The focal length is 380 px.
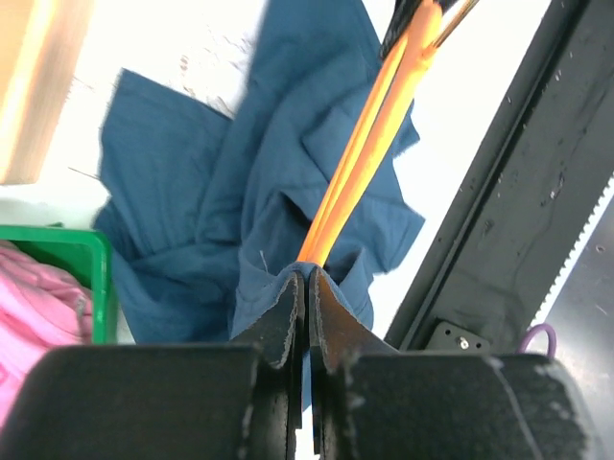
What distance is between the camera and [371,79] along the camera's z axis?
1.127ft

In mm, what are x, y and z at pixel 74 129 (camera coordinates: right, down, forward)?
(-226, -97, 354)

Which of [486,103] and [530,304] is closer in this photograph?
[486,103]

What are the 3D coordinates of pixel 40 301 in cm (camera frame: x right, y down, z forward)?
(-23.4, 6.0, 32.0)

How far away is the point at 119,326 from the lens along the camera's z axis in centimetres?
38.7

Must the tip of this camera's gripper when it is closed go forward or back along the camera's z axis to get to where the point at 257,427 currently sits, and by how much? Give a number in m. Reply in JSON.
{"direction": "back", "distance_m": 0.106}

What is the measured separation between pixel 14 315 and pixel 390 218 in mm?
336

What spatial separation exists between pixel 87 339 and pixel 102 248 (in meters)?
0.096

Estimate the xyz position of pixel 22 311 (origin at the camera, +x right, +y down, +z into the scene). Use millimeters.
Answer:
(-242, 67, 310)

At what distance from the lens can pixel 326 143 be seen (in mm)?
322

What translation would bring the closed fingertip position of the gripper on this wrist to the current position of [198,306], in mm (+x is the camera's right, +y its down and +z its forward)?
(-105, 51, 202)

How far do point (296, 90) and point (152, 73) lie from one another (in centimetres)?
14.0

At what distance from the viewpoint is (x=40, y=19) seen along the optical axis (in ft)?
0.953

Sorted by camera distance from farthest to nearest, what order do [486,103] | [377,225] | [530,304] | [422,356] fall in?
[530,304], [486,103], [377,225], [422,356]

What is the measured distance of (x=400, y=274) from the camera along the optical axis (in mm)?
405

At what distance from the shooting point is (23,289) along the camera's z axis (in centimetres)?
31.6

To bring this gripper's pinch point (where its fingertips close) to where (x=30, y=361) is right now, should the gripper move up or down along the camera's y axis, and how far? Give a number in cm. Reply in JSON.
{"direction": "down", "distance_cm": 9.2}

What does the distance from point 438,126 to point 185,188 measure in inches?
10.30

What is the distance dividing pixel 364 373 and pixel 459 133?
1.305 ft

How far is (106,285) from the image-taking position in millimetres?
321

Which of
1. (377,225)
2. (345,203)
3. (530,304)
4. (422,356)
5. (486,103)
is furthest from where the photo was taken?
(530,304)

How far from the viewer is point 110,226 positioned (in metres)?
0.358

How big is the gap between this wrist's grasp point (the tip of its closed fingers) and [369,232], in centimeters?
21.2

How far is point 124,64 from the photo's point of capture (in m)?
0.349

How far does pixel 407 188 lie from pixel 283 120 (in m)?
0.147

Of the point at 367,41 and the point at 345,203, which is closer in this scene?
the point at 345,203

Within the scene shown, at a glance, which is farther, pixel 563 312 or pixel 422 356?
pixel 563 312
